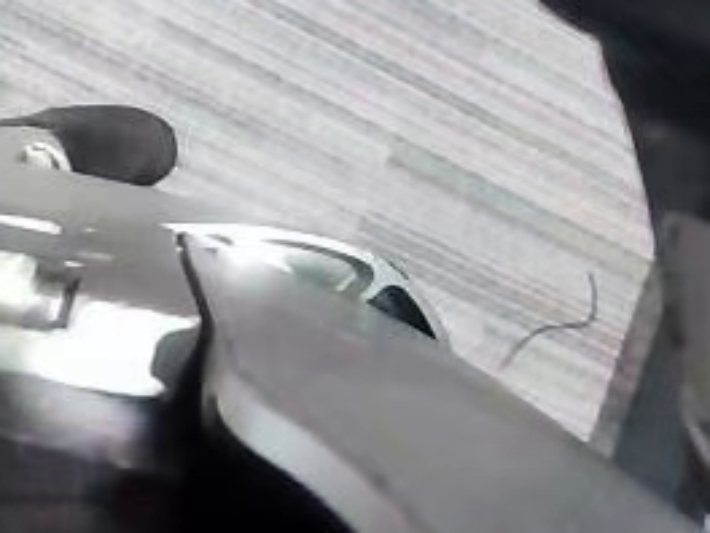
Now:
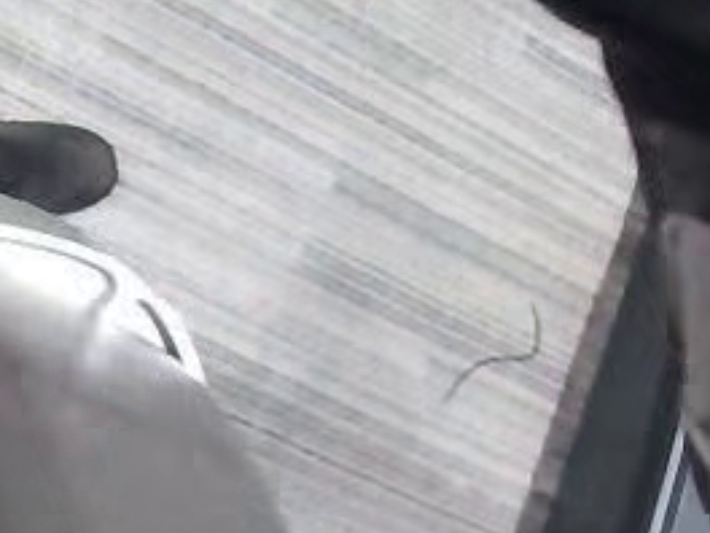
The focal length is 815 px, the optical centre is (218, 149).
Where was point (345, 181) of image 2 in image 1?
[399, 155]
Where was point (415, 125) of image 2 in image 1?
[469, 97]
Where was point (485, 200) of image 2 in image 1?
[540, 170]
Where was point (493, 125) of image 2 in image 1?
[547, 94]
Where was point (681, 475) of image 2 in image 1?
out of view
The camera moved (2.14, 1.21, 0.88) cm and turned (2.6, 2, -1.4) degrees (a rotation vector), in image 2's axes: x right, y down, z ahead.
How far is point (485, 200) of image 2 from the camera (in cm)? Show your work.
Same point in image 1: (540, 170)
Lens distortion: small
With the camera's turn undone = (540, 170) rotated by (-2.6, -2, 1.4) degrees = (507, 214)
Shift in x = 507 - 485 = 22 px
Pixels from centre = 507 - 218 = 289 px
Depth = (focal length * move right - pixels from centre * move ahead) / shift = (815 * 2.14 - 289 * 0.88) / 22 = (1744.1 - 254.32) / 22 = 1489.78 / 22 = 67.7 cm
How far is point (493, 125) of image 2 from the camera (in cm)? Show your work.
Same point in image 1: (547, 94)
Lens distortion: small
With the camera's turn undone = (547, 94) rotated by (-2.6, -2, 1.4) degrees = (515, 139)
Shift in x = 515 - 493 = 22 px
Pixels from centre = 515 - 218 = 297 px
Depth = (focal length * move right - pixels from centre * move ahead) / shift = (815 * 2.14 - 297 * 0.88) / 22 = (1744.1 - 261.36) / 22 = 1482.74 / 22 = 67.4 cm
